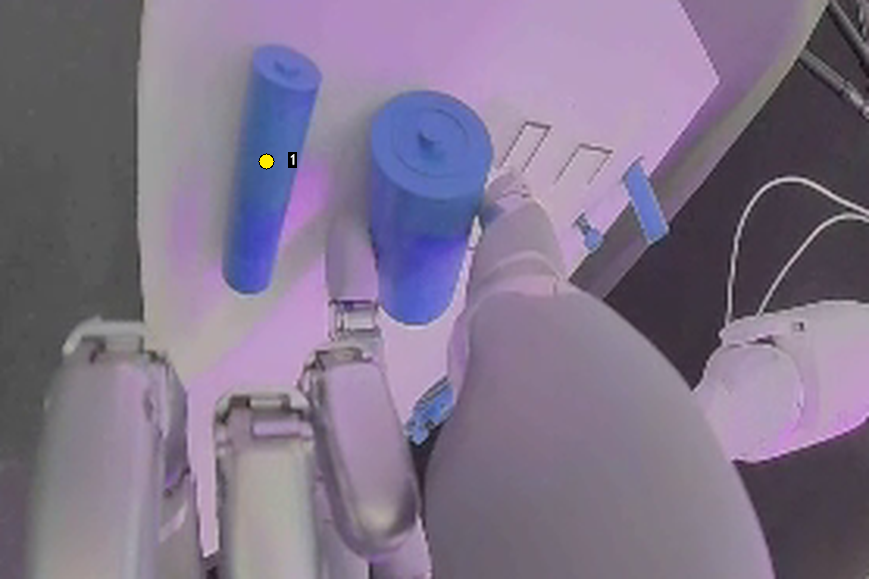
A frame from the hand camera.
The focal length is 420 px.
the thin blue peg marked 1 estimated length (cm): 4.7
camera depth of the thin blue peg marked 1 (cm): 7.6
